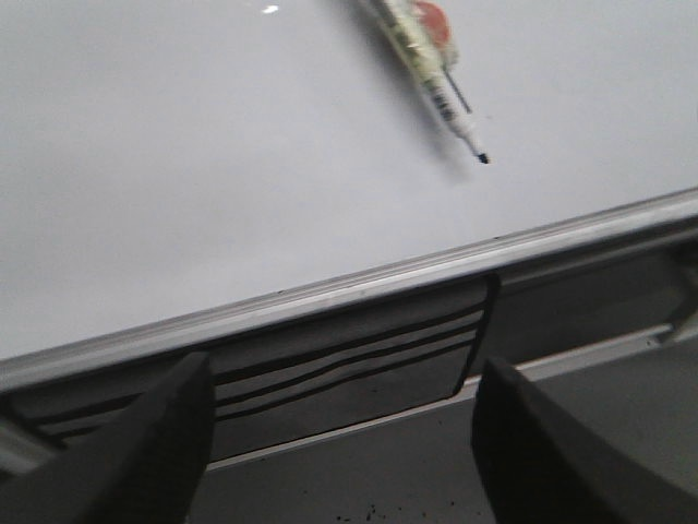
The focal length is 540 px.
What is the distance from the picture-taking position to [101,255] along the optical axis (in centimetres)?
28.2

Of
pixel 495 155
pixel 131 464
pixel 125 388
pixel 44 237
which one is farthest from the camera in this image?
pixel 125 388

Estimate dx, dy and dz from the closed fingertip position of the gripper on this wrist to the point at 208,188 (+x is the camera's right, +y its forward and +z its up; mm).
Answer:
(-73, 163, 60)

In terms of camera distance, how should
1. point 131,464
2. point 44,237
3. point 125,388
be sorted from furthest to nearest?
point 125,388 > point 44,237 > point 131,464

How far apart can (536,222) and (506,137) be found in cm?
6.0

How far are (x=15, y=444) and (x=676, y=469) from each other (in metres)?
1.107

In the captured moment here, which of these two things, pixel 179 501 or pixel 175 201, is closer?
pixel 179 501

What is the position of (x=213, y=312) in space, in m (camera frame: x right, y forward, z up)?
(-0.078, 0.308, -0.042)

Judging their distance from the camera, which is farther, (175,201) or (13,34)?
(175,201)

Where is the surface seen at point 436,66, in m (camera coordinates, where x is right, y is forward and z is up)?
(0.042, 0.259, 0.083)

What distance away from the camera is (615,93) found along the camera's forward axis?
30.7 cm

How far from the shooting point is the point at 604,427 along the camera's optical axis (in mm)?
1084

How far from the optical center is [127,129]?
260 millimetres

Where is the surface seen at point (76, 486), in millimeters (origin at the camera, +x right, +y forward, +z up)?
(-34, 67, -30)

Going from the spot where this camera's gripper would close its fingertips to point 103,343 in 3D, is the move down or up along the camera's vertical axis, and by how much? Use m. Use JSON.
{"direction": "down", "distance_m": 0.024}

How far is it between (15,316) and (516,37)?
0.985 ft

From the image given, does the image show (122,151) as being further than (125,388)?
No

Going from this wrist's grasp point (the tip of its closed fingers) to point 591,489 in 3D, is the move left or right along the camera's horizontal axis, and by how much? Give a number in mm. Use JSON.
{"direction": "right", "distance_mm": 31}

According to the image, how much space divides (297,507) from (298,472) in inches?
2.37

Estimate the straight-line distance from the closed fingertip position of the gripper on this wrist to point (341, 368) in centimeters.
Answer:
37.5

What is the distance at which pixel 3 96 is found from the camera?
24.4 cm

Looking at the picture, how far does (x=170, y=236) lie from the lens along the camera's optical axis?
28.5 cm

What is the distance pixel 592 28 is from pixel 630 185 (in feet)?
0.328

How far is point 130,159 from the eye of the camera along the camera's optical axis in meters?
0.266

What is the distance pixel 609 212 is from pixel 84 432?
0.441m

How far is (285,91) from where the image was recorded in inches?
10.57

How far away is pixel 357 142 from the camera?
287 mm
